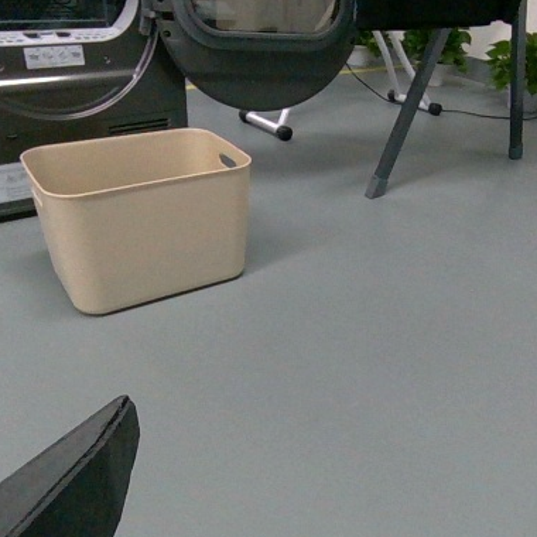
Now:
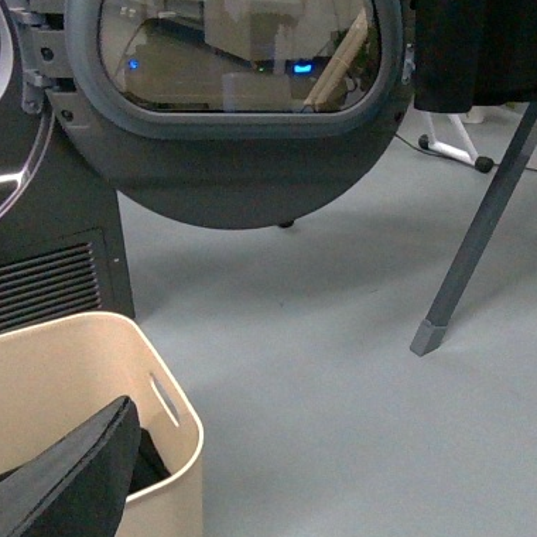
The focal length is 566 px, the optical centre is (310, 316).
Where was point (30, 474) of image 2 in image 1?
on the gripper
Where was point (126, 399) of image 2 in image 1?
on the gripper
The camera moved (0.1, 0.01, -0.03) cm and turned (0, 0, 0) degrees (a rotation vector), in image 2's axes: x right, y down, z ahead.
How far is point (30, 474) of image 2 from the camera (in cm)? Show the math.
Same point in image 1: it moves with the camera, so can't triangulate
Estimated depth ≈ 7.5 cm
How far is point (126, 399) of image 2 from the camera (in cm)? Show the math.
Same point in image 1: it moves with the camera, so can't triangulate
Estimated depth ≈ 10.2 cm
